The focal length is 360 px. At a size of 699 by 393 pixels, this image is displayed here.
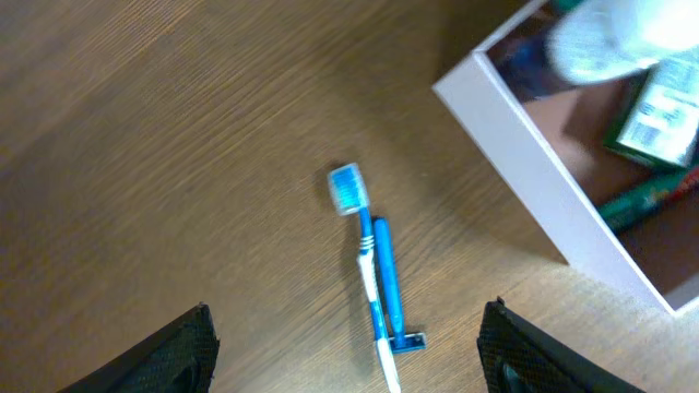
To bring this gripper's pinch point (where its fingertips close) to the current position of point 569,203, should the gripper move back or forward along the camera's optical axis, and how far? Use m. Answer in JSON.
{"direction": "forward", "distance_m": 0.117}

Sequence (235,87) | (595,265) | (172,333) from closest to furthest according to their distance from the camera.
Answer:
(172,333) < (595,265) < (235,87)

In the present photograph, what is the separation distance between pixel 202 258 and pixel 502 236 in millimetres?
250

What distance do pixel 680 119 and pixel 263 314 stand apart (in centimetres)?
34.6

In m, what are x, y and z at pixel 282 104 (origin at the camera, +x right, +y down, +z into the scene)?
(-0.055, -0.074, 0.281)

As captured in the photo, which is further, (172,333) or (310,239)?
(310,239)

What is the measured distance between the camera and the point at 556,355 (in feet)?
0.213

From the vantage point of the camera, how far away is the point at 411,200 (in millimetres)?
289

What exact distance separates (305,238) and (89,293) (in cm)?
19.2

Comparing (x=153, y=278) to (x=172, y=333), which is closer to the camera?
(x=172, y=333)

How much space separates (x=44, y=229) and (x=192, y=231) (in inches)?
4.94

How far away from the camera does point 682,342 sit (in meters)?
0.301

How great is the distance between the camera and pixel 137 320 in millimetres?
301

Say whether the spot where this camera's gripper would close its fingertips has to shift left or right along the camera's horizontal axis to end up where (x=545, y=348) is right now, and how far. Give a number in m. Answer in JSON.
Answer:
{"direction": "right", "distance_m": 0.038}

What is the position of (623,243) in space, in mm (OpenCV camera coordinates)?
(211, 36, 273)

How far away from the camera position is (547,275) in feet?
0.968

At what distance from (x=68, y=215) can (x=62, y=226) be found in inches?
0.42

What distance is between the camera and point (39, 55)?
27.8cm

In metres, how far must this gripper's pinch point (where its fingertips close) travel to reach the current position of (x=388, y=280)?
0.192

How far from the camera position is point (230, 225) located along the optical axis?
0.957 feet

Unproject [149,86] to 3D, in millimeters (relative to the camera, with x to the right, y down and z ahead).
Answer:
(-161, -88, 280)

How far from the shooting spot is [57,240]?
29.4 cm

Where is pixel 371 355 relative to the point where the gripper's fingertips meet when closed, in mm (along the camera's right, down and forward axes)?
(19, 102, 208)

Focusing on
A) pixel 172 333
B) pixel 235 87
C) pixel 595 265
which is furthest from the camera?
pixel 235 87

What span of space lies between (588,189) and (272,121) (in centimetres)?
26.0

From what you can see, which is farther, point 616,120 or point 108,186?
point 108,186

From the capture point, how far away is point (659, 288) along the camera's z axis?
0.218m
